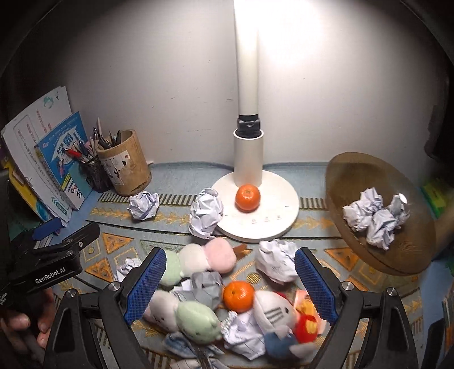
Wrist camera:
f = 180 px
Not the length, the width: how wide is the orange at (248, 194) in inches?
1.5
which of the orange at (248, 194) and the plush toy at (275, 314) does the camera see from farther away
orange
